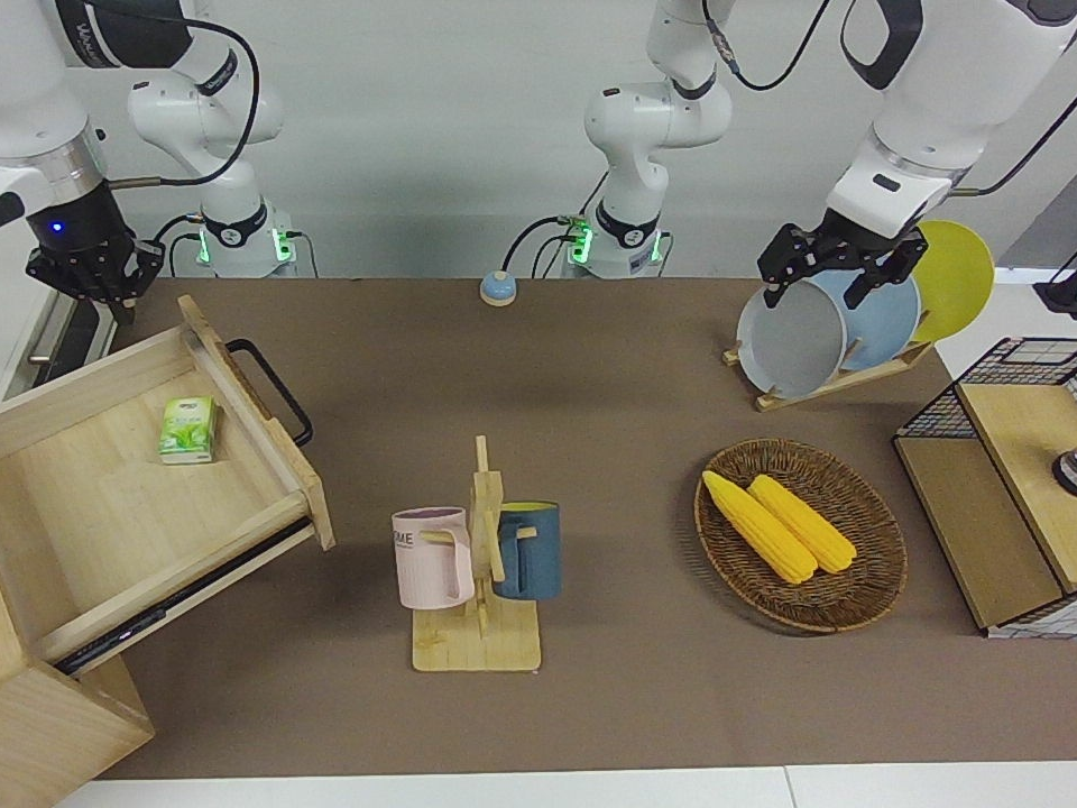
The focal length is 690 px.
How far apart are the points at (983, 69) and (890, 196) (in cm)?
10.4
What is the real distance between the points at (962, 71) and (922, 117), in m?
0.043
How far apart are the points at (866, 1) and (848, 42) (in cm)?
3.2
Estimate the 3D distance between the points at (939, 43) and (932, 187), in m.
0.112
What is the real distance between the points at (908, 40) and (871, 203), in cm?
12.6
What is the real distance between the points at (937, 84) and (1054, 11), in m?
0.073
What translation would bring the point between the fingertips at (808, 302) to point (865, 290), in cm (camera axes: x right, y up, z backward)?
4.5, 0.9, 3.1
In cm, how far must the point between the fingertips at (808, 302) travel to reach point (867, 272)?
7.3
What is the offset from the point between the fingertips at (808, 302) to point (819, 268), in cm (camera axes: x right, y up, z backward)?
-2.6, 2.4, 7.0
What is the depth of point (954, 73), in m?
0.519
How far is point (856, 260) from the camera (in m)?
0.705
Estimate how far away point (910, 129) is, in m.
0.564
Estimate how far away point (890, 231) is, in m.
0.579
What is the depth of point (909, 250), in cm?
69.4
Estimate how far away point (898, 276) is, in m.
0.724
